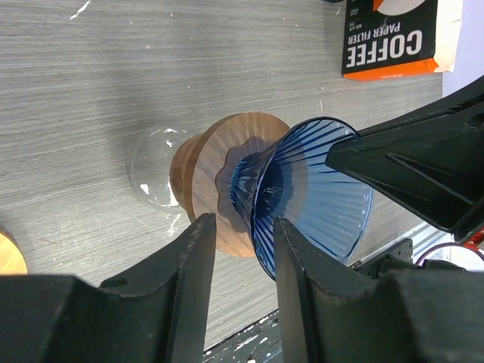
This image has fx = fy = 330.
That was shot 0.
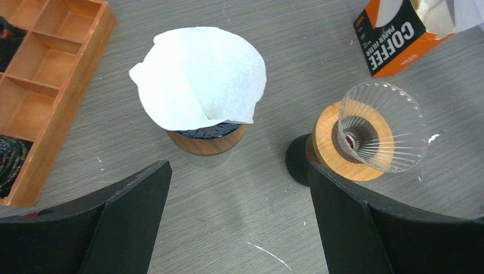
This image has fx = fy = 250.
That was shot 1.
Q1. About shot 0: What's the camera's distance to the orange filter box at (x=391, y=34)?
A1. Close to 416 mm.

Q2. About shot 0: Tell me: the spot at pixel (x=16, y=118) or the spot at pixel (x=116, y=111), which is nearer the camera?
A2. The spot at pixel (x=16, y=118) is nearer the lens.

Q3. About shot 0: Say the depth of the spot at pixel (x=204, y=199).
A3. Estimated at 201 mm.

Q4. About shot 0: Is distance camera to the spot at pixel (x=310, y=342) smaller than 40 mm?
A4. No

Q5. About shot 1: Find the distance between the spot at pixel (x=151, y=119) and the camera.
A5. I'd say 418 mm.

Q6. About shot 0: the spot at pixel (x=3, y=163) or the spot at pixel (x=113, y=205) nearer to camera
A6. The closer one is the spot at pixel (x=3, y=163).

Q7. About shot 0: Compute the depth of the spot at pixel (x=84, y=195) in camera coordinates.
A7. 295 mm.

